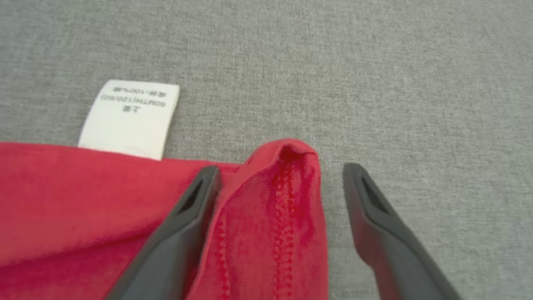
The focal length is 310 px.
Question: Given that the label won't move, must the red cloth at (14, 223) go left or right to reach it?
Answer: right

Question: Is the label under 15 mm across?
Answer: No

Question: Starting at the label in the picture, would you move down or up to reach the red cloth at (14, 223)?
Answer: down

